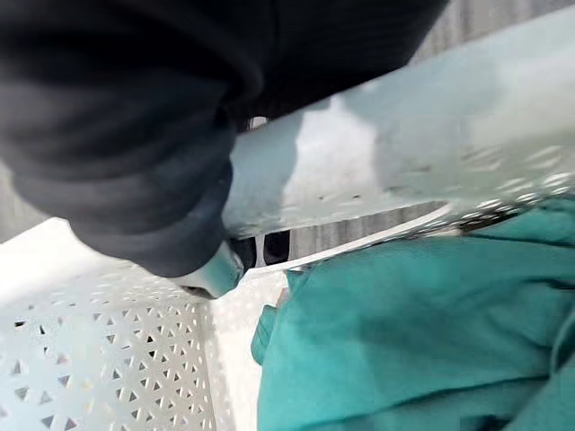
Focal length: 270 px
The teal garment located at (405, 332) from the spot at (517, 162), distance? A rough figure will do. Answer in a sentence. The distance from the teal garment located at (405, 332) to the spot at (517, 162) is 10 centimeters.
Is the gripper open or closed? It's hard to tell, because the dark sleeve-like shape and the basket's rim hide most of the gripper.
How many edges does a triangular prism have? Nine edges
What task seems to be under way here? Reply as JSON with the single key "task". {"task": "handling laundry in or around a basket"}
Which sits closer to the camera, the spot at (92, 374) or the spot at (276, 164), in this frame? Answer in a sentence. Measured from the camera, the closer of the spot at (92, 374) and the spot at (276, 164) is the spot at (276, 164).
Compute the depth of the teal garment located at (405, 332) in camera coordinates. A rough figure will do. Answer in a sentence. Seen from the camera, the teal garment located at (405, 332) lies at a depth of 14 centimeters.
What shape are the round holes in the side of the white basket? They're triangular, not round.
